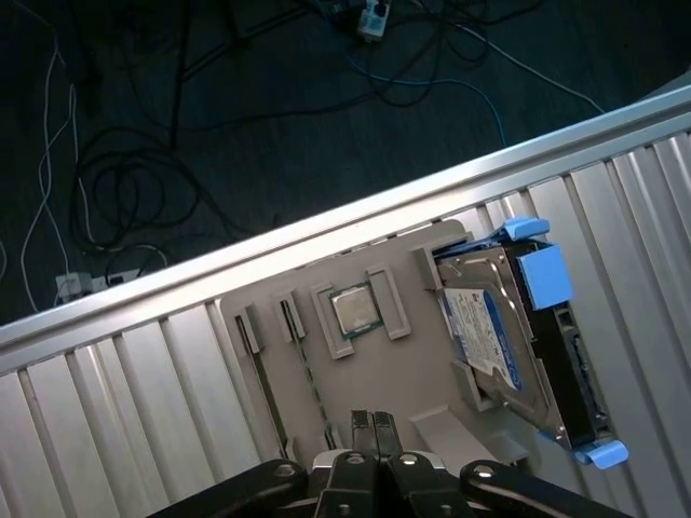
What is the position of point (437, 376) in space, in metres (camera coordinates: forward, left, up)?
(0.344, -0.074, -0.090)

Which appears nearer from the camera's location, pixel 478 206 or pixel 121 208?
pixel 478 206

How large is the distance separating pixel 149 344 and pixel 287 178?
898 millimetres

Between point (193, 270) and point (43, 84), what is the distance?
121.9 cm

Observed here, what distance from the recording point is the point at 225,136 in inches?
46.78

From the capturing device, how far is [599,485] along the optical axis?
13.94 inches

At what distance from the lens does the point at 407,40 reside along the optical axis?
1217 millimetres

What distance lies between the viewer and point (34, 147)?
118.5 cm

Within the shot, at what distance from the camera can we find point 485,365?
27.8cm

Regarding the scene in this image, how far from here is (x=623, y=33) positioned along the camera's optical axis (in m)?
1.242

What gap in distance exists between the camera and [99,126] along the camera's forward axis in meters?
1.185

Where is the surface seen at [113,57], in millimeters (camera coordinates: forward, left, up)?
(1188, 652, 583)

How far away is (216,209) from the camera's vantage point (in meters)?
1.183

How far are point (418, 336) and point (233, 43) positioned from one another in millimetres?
1153

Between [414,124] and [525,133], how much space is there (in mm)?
324

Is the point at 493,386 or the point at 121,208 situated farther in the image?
the point at 121,208

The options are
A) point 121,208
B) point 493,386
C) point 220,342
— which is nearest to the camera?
point 493,386

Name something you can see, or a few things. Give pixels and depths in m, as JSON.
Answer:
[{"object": "grey parts tray", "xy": [367, 378], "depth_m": 0.343}, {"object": "processor chip", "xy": [353, 311], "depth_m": 0.336}, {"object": "light-blue rail", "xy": [526, 228], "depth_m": 0.191}, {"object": "disk", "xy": [502, 336], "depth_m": 0.232}, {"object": "worktop", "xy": [131, 400], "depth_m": 0.343}]
